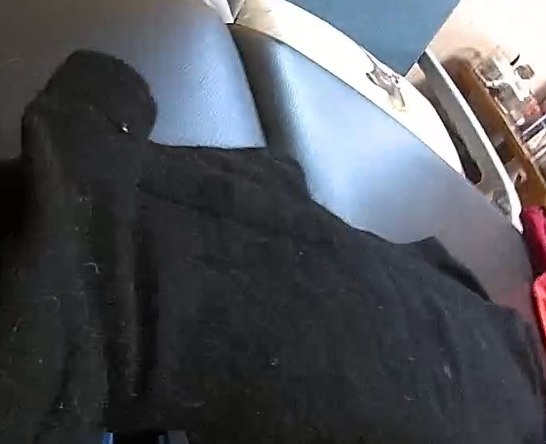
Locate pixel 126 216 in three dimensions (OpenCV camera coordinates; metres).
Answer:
(-0.049, -0.002, 0.158)

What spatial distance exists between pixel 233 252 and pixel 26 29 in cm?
15.7

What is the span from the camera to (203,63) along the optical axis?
30.0 cm

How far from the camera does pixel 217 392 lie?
0.473 feet

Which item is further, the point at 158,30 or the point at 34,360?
the point at 158,30

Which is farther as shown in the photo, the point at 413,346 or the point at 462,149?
the point at 462,149

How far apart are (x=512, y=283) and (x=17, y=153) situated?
51.4 cm

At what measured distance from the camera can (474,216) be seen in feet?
1.711

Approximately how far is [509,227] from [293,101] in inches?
16.96

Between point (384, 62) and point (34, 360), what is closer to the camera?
point (34, 360)

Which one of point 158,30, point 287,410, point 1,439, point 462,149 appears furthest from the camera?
point 462,149

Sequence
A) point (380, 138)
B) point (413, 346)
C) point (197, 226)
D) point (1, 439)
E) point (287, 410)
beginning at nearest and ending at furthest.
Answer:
point (1, 439) < point (287, 410) < point (197, 226) < point (413, 346) < point (380, 138)

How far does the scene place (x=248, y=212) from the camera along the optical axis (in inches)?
8.09

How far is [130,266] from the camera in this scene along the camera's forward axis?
0.149 m

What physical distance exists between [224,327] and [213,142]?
121 mm

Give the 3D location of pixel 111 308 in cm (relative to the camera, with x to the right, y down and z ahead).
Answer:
(-4.7, 2.5, 13.5)

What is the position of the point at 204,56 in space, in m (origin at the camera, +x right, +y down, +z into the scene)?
(-0.039, -0.109, 0.307)

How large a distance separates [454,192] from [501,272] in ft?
0.324

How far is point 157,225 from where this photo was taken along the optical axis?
0.170 meters

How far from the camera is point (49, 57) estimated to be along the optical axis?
214mm

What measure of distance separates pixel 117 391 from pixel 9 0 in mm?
220

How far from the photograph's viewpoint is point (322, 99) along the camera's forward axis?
0.391m

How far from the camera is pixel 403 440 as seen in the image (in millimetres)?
185
